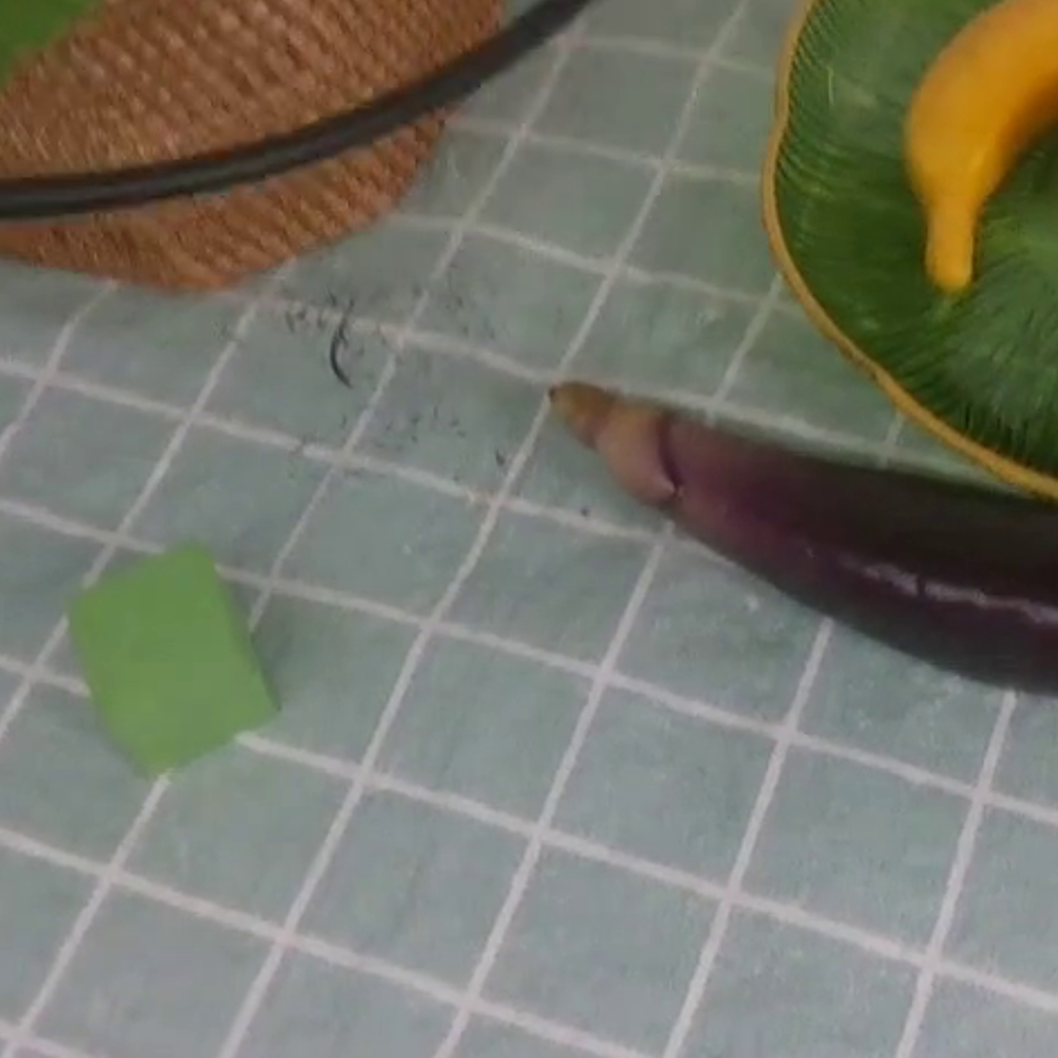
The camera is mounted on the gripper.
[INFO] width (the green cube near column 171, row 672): 38 millimetres.
